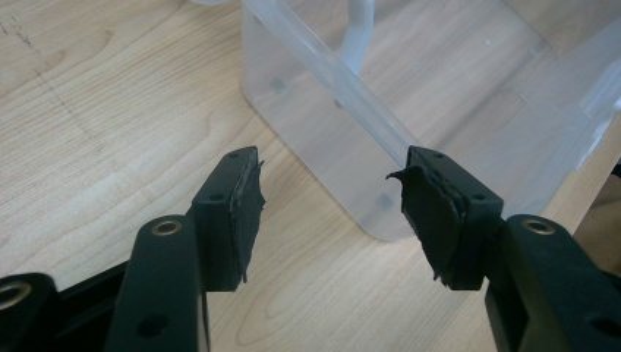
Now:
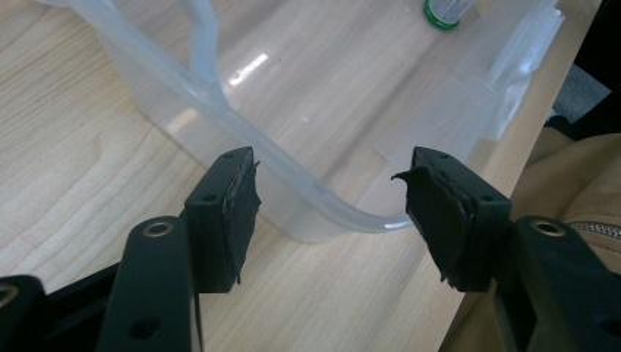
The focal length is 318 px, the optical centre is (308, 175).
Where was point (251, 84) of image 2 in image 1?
hidden
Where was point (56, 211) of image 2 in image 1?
[169, 174]
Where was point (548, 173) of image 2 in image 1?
[615, 216]
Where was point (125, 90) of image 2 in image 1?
[235, 79]
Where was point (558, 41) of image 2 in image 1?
out of view
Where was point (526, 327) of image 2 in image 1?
on the gripper
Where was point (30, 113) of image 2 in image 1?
[158, 88]
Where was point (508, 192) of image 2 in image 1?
[574, 227]
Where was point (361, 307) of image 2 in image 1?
[422, 309]
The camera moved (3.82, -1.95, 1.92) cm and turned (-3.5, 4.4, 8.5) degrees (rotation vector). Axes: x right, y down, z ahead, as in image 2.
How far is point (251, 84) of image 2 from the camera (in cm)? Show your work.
Same point in image 1: hidden, so can't triangulate
Depth ≈ 23.3 cm
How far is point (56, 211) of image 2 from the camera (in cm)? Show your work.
Same point in image 1: (169, 174)
Lens distortion: small
With the camera's turn undone = (169, 174) rotated by (3.5, -4.4, -8.5) degrees = (139, 177)
Shift in x = 139 - 56 = 83 px
Pixels from centre = 139 - 308 = -169 px
Depth = (focal length · move right - pixels from centre · move ahead) / shift = (318 · 3.82 - (-169) · 1.92) / 83 = (1214.76 - (-324.48)) / 83 = 1539.24 / 83 = 18.5 cm
